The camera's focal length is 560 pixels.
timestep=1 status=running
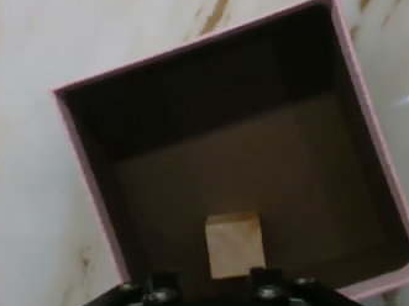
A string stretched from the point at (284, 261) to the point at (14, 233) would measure 16 cm.
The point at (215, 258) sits 31 cm from the camera.
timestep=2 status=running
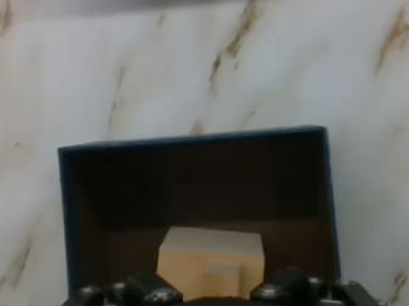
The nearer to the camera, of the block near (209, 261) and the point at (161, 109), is the block near (209, 261).
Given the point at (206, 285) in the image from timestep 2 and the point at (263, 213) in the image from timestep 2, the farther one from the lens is the point at (263, 213) in the image from timestep 2.
